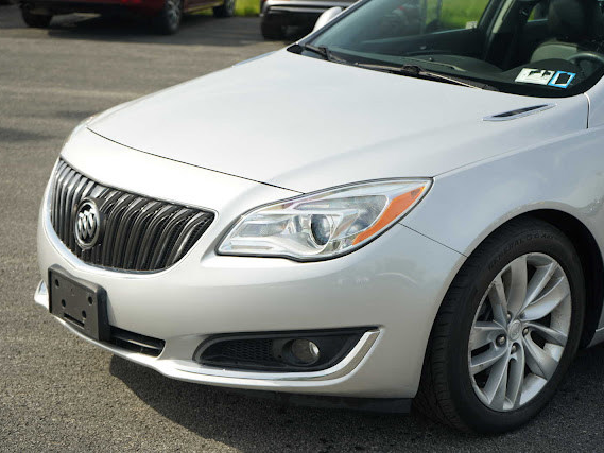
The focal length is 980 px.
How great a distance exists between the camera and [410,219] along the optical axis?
291cm

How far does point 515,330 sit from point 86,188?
1533 mm

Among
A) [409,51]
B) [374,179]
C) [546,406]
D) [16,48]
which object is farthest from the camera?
[16,48]

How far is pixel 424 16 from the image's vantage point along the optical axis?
4562 mm

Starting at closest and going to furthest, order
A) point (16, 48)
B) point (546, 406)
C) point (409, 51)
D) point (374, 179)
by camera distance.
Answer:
point (374, 179) < point (546, 406) < point (409, 51) < point (16, 48)

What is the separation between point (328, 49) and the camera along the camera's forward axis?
14.6 ft

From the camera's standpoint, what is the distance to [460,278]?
300 cm

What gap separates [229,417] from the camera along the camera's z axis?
341 centimetres

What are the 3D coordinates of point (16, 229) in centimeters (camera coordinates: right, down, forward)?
(-157, 2, 537)

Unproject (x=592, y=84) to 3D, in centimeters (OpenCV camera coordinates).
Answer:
(105, -52, 356)

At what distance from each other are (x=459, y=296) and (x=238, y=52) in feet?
32.1

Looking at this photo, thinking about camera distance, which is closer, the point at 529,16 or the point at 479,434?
the point at 479,434

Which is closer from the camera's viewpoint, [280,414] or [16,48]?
[280,414]

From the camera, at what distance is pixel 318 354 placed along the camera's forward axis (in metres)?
2.98

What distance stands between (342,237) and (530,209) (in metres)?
0.64

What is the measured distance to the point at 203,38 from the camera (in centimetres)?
1359

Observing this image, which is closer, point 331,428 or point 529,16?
point 331,428

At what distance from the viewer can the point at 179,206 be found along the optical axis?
3040 millimetres

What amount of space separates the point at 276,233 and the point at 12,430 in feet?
3.81

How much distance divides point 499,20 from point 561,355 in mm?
1685

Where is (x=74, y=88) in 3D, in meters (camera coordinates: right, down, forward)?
(-2.21, -1.34, 9.49)

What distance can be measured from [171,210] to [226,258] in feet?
0.84

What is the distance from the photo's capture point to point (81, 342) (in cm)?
397
